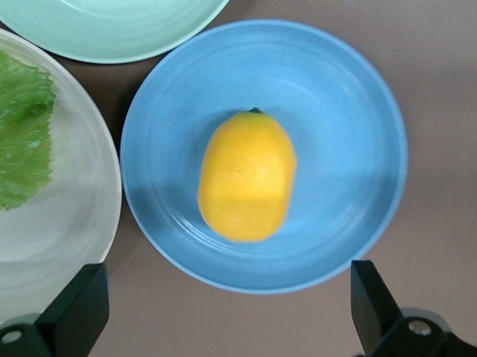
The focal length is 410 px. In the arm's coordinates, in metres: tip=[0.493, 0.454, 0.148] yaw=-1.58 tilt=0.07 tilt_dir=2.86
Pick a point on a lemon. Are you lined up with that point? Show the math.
Lemon: pixel (250, 159)
Where the gripper would land: (240, 190)
Offset right in the image ≈ 0.007 m
Offset up in the image ≈ 0.019 m
Image right, in the arm's axes = (cos(yaw), sin(yaw)) = (cos(-1.58), sin(-1.58)) = (-0.009, -1.000)
Image up, in the arm's axes = (-sin(yaw), cos(yaw)) = (1.000, -0.009)
Move = offset right · image right + offset up · image up = 0.007 · (-0.009, -1.000) + 0.019 · (1.000, -0.009) = (0.019, -0.007) m
New position = tip + move = (0.493, 0.454) + (0.019, -0.007) = (0.512, 0.447) m
Distance to move = √(0.019² + (-0.007)²) = 0.02025 m
Lined up (within 0.02 m)? 0.02025 ≥ 0.02, so no
